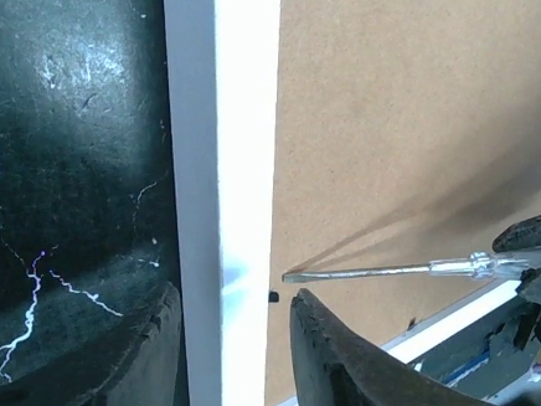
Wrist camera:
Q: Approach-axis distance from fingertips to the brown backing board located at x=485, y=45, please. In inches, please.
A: about 3.4 in
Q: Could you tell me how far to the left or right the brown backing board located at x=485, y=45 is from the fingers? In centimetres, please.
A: right 8.8 cm
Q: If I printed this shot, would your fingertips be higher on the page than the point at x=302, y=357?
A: yes
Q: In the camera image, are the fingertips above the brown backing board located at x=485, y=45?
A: no
